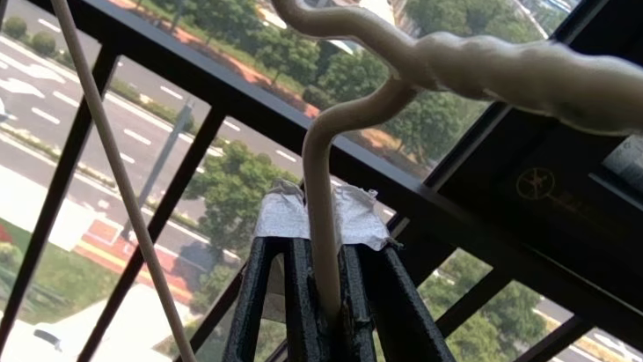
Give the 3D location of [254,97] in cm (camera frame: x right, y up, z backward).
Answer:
(-6.3, 7.4, -51.0)

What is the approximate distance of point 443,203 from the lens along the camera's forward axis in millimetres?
552

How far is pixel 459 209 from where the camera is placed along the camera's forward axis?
56.3cm

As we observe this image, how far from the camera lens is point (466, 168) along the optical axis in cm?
56.0

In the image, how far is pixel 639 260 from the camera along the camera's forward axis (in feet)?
1.953

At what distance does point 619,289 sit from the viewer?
0.607 metres

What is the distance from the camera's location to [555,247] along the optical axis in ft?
1.940

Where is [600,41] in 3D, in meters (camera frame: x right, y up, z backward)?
(0.237, 0.119, -0.522)

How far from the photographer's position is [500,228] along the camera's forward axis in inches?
22.86

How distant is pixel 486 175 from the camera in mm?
564

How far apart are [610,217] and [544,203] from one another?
2.59 inches
